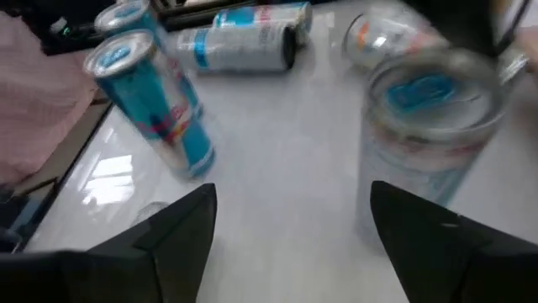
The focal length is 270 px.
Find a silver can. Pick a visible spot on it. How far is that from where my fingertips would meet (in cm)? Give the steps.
Where the fingertips would meet: at (294, 196), depth ~ 10.9 cm
Silver can: at (229, 49), depth ~ 34.0 cm
Forward = object depth - fingertip depth = 34.0 - 10.9 = 23.1 cm
Right of the fingertips ~ -5.9 cm
Down from the fingertips ~ -14.4 cm
Total distance = sqrt(forward**2 + right**2 + down**2) = sqrt(23.1**2 + (-5.9)**2 + (-14.4)**2) = 27.9 cm
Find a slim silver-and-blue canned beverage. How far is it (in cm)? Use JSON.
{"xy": [128, 16], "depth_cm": 24.0}
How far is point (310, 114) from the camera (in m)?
0.301
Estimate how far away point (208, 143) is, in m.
0.278
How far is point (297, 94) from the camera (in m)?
0.327
